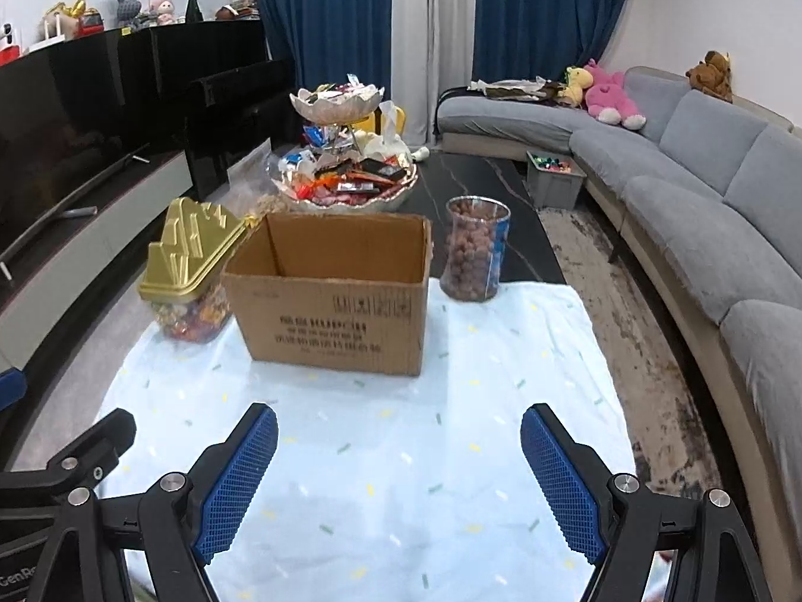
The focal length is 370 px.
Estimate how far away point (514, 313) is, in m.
0.544
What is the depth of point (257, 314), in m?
0.410
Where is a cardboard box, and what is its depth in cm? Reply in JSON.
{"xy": [322, 290], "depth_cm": 37.4}
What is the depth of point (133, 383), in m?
0.432
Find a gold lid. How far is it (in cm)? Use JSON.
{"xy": [201, 234], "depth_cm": 48.1}
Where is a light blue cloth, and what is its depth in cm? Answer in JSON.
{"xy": [398, 535], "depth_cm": 30.6}
